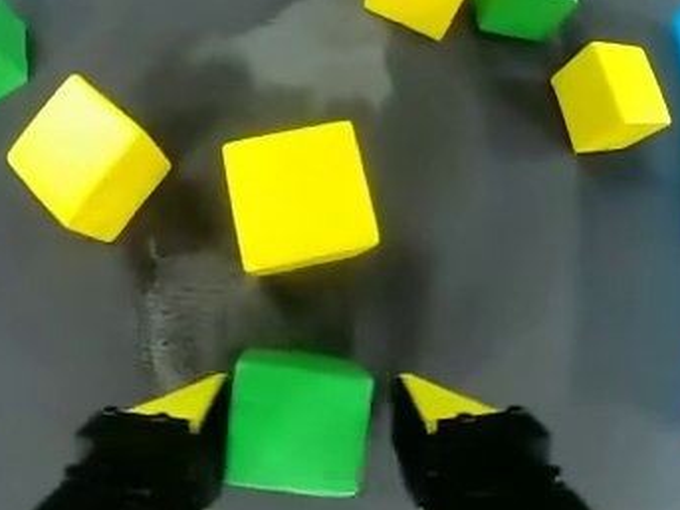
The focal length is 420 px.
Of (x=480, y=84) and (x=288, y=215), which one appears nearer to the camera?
(x=288, y=215)

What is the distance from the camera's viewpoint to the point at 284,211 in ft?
0.282

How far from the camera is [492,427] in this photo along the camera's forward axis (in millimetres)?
82

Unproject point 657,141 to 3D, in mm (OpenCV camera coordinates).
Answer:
(133, -45, 133)

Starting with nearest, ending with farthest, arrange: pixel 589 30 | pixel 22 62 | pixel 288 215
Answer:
pixel 288 215 < pixel 22 62 < pixel 589 30

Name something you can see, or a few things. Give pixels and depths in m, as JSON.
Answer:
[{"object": "yellow cube", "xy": [300, 193], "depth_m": 0.087}, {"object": "green cube", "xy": [300, 425], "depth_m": 0.088}]

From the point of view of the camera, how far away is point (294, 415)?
8.8 cm

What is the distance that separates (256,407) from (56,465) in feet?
0.268

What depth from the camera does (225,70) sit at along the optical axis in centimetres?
11.8

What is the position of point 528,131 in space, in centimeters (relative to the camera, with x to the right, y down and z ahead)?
(6.3, -4.0, 12.6)

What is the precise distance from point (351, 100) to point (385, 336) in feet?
0.230

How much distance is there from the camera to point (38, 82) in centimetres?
11.1

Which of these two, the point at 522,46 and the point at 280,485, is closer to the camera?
the point at 280,485

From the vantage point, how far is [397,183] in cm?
11.9

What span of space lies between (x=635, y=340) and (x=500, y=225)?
0.234 feet

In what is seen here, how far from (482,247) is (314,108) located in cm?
6.5

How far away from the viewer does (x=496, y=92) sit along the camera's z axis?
4.98 inches

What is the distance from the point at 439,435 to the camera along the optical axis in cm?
8.0
